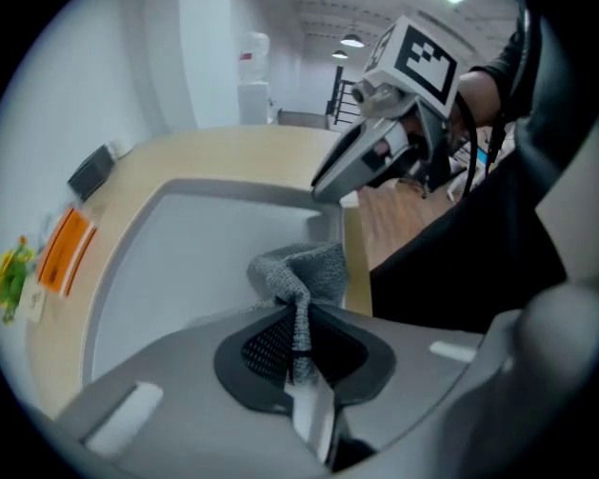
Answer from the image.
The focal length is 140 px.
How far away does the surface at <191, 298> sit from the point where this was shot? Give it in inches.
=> 4.3
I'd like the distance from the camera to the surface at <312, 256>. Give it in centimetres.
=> 12.0
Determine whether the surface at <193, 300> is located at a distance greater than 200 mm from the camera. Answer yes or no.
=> no
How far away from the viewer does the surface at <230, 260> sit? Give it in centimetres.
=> 13.1
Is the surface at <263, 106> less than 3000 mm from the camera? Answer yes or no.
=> yes
